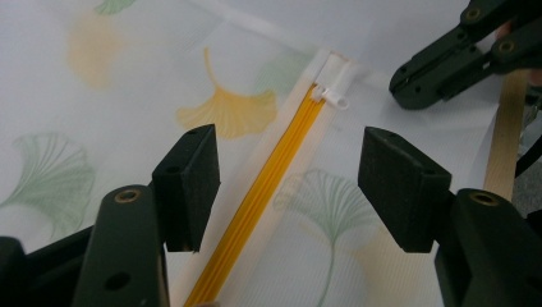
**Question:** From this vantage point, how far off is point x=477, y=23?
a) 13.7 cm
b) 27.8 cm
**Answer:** a

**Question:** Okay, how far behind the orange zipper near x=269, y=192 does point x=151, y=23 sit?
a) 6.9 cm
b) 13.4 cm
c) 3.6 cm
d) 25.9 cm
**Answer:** c

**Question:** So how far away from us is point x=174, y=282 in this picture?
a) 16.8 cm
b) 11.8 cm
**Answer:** b

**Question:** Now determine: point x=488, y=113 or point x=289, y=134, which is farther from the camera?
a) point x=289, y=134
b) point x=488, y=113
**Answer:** b

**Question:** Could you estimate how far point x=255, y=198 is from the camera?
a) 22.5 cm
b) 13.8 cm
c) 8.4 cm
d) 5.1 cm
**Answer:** b

